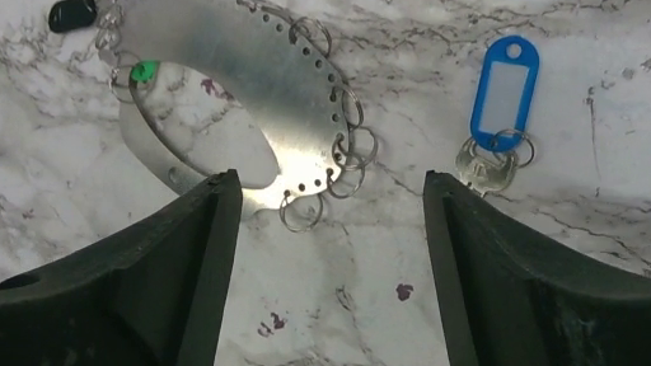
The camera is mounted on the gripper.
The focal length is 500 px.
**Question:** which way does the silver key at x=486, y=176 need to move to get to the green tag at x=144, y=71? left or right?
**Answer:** left

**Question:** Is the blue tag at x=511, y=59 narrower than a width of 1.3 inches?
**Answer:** yes

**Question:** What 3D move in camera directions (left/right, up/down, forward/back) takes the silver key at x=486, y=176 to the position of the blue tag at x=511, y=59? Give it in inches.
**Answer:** right 0.3 inches, up 1.9 inches, back 0.3 inches

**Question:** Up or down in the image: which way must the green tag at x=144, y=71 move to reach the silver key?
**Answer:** down

